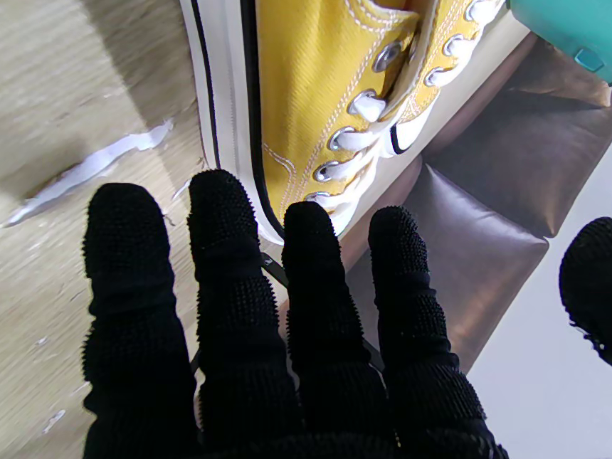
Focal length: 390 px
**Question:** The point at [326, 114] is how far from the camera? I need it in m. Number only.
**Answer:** 0.123

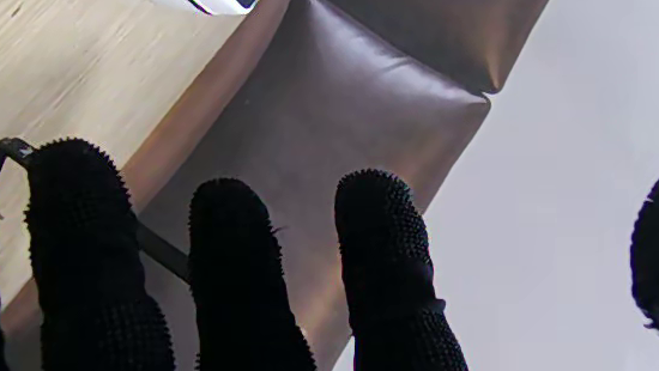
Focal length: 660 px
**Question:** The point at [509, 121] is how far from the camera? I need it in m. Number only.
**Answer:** 0.573

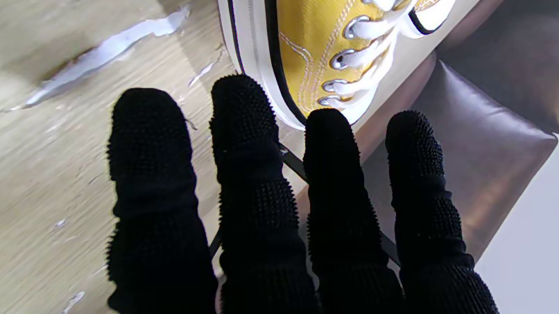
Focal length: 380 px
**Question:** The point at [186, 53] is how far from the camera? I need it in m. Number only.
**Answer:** 0.163

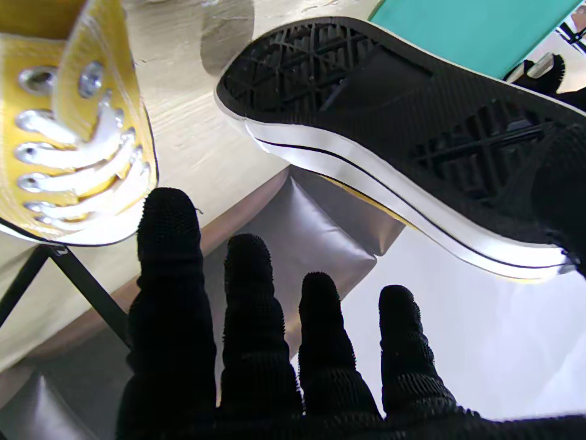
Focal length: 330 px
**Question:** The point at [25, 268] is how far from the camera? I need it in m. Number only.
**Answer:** 0.262

